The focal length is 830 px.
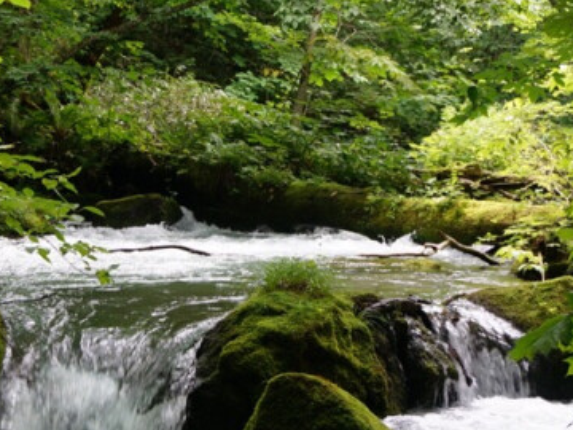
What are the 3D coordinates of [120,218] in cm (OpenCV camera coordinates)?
(-251, 7, 1232)

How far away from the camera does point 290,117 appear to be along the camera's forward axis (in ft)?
46.1

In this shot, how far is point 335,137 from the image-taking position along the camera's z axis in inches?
587

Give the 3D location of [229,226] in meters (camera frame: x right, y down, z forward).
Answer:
(-0.95, 0.20, 13.54)

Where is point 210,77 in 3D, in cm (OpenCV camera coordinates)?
(-176, -310, 1898)

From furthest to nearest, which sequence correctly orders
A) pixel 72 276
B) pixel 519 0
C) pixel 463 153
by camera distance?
pixel 463 153 → pixel 519 0 → pixel 72 276

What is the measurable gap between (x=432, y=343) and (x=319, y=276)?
1044mm

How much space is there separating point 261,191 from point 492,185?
3502mm

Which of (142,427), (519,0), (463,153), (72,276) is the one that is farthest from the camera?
(463,153)

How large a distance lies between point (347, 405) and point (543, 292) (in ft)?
11.9

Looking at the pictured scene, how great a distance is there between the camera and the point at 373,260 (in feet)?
34.8

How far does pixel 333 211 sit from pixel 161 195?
2749 millimetres

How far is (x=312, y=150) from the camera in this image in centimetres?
1409

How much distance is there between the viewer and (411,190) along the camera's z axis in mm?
13587

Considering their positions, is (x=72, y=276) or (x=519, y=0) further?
(x=519, y=0)

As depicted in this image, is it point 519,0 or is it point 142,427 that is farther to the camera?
point 519,0

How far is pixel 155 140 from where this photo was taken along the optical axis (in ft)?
45.1

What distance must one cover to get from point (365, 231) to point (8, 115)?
18.8 ft

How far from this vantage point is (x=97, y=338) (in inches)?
251

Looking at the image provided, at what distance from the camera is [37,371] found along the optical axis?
599 cm

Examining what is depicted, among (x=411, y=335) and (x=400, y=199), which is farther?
(x=400, y=199)

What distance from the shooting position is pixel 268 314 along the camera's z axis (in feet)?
18.8

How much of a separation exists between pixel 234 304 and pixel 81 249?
3.11 metres
